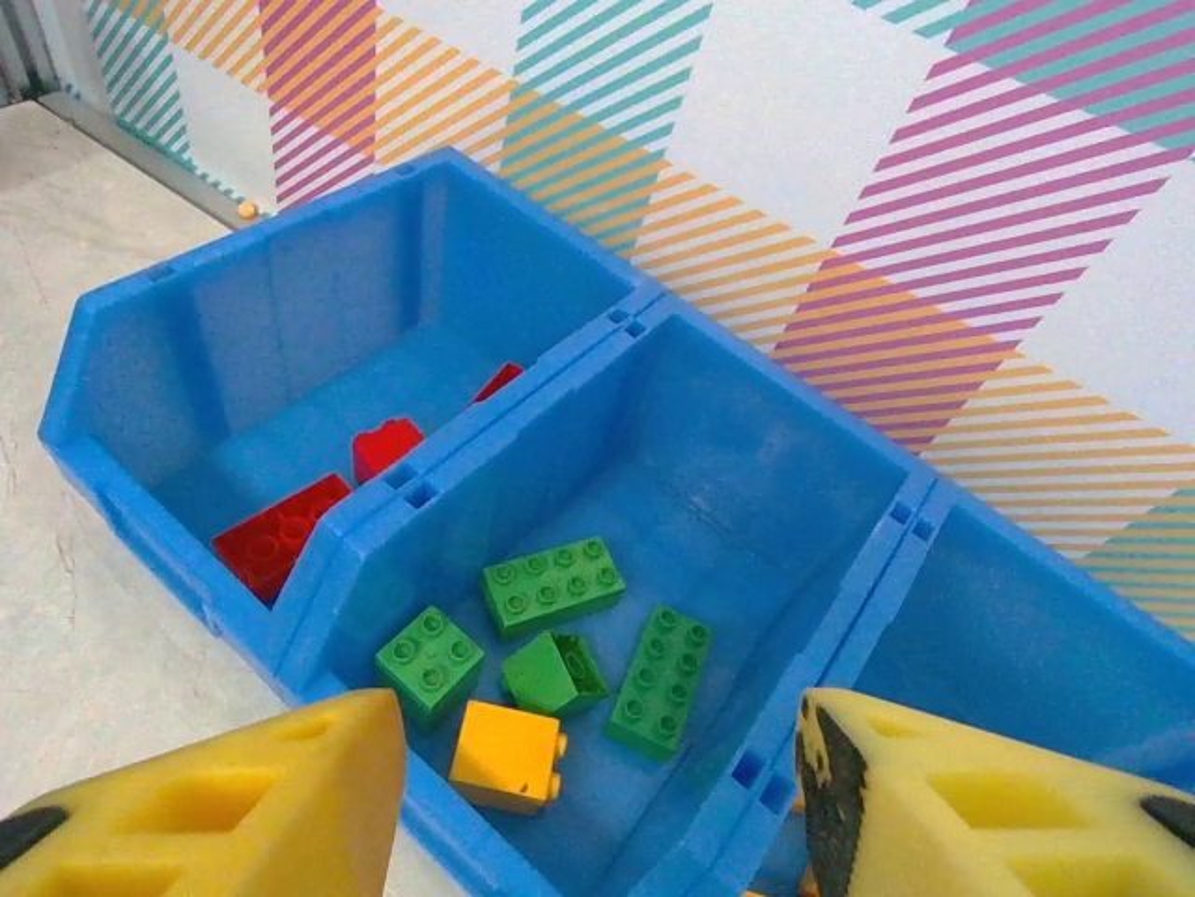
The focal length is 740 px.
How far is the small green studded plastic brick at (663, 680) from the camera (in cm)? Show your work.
Actual size ≈ 6.5 cm
Edges: (636, 749), (688, 618)
Size in pixels = √((688 - 636)² + (749 - 618)²) = 141 px
Distance from the camera = focal length · actual size / size in pixels = 740 · 6.5 / 141 = 34.1 cm
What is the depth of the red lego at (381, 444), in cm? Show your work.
Actual size ≈ 3.5 cm
Edges: (353, 464), (412, 424)
Size in pixels = √((412 - 353)² + (464 - 424)²) = 71 px
Distance from the camera = focal length · actual size / size in pixels = 740 · 3.5 / 71 = 36.5 cm
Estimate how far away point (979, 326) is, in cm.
30.9
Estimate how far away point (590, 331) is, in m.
0.33
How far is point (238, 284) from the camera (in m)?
0.32
